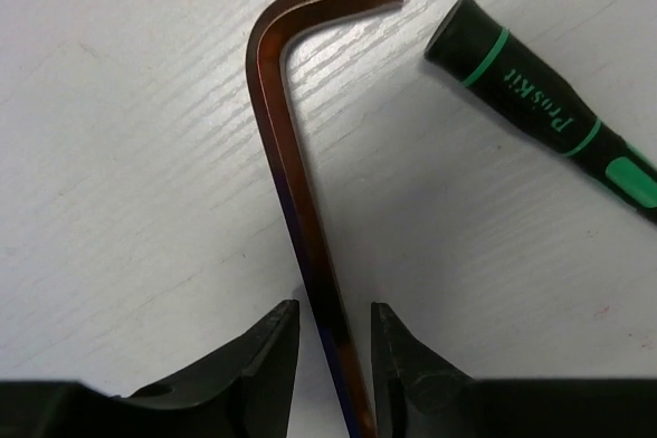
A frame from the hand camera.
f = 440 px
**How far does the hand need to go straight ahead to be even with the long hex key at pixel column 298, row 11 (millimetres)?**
44 mm

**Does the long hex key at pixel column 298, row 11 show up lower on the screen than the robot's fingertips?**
no

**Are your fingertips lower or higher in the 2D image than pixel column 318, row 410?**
higher

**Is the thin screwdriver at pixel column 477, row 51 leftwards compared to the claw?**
no

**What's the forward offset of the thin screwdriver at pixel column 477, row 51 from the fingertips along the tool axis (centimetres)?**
2.6 cm

